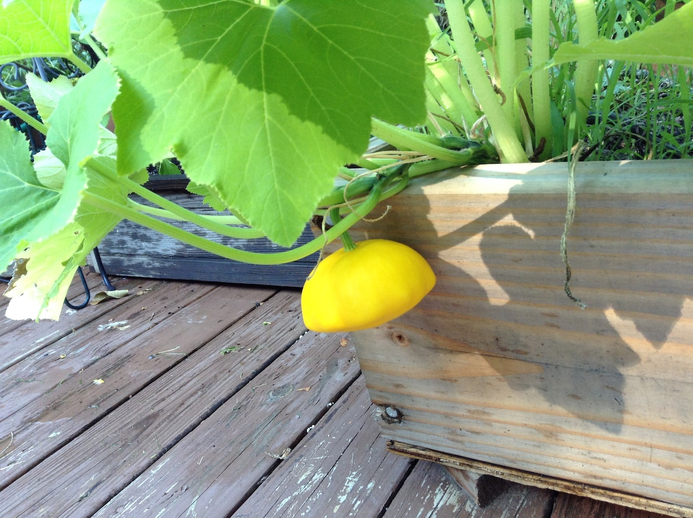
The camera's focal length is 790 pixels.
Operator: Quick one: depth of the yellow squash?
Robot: Estimated at 23.9in.
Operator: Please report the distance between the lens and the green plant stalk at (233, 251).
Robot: Its depth is about 24.1in.
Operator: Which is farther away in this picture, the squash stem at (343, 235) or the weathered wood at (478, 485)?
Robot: The weathered wood.
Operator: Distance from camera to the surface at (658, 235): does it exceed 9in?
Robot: Yes
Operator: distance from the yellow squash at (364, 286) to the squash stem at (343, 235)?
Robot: 2.4in
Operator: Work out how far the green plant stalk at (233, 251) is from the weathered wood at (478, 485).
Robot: They're about 13.3in apart.
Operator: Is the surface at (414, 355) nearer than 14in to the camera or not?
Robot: No
